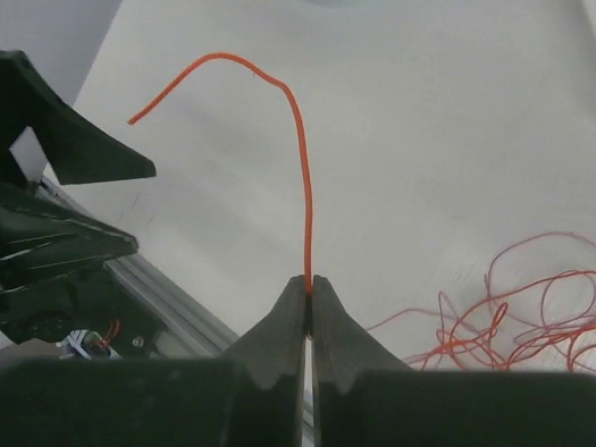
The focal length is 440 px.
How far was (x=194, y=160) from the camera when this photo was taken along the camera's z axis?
0.566 meters

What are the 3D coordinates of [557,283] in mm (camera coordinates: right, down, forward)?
(220, 50, 364)

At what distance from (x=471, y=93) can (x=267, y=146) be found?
227mm

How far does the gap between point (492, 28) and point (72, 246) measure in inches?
16.12

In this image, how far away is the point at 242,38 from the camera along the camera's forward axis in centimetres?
56.0

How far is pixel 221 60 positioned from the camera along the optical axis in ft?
1.871

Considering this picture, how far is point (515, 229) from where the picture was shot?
0.386 m

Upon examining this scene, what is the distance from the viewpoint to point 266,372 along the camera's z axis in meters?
0.071

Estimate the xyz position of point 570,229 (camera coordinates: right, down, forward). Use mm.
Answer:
(231, 5, 367)

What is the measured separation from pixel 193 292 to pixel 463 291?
31.2cm

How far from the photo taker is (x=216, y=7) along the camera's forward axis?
23.16 inches

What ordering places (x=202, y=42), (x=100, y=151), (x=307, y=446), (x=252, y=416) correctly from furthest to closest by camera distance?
(x=202, y=42), (x=100, y=151), (x=307, y=446), (x=252, y=416)

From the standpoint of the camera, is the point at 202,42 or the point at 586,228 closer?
the point at 586,228

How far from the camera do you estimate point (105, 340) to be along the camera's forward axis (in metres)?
0.577

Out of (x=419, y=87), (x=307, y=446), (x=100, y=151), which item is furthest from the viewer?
(x=419, y=87)

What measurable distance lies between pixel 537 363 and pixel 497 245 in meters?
0.105

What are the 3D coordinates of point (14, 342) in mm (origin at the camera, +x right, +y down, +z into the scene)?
(-301, 126, 471)

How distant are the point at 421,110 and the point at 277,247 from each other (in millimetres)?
209

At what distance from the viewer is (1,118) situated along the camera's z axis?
11.81 inches

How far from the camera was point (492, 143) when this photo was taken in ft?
1.332

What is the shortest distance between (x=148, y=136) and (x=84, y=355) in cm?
31.2

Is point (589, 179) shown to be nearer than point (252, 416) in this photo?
No
